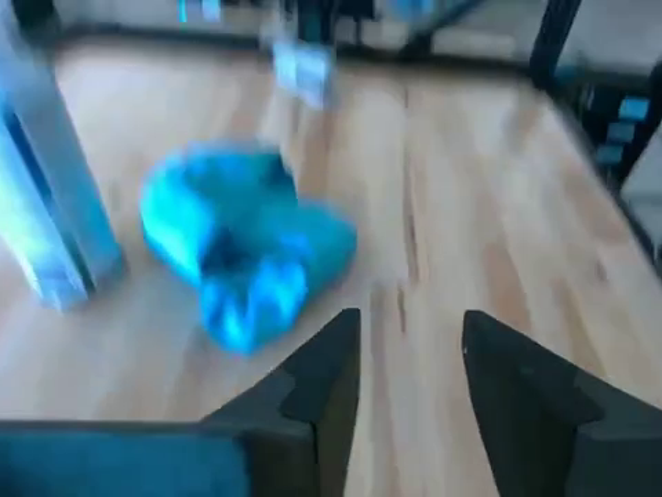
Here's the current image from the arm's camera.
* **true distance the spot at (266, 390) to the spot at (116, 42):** 798 millimeters
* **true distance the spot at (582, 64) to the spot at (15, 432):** 830 millimeters
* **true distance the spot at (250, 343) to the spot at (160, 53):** 590 millimeters
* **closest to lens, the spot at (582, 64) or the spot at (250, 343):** The spot at (250, 343)
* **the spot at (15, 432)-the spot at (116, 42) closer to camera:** The spot at (15, 432)
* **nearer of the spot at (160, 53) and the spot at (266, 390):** The spot at (266, 390)
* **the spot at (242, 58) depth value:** 720 millimeters
